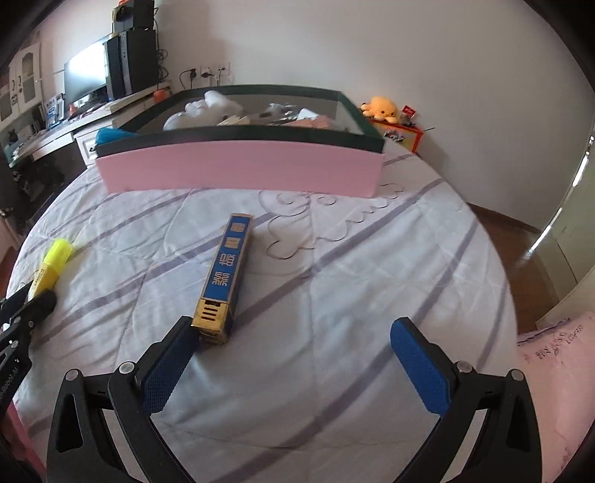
I want to know how far the yellow plush toy at pixel (385, 108) is from the camera.
87.4 centimetres.
Now determine: the point at (338, 162) or the point at (431, 150), which is farther from the camera?
The point at (431, 150).
Let me know whether the point at (286, 101) is farther from the camera than 20 centimetres.
Yes.
What's nearer the camera in this picture, the point at (178, 78) or the point at (295, 136)?
The point at (295, 136).
What distance is there between the point at (338, 162) and the yellow plush toy at pixel (385, 108)?
103.1 centimetres.
distance the point at (286, 101) and the pink storage box at pixel (242, 172)
23.0 centimetres.
Depth to the pink storage box at pixel (242, 172), please.
17.7 centimetres.
Between the point at (368, 261) and the point at (431, 150), how far is it?
151.0 centimetres.
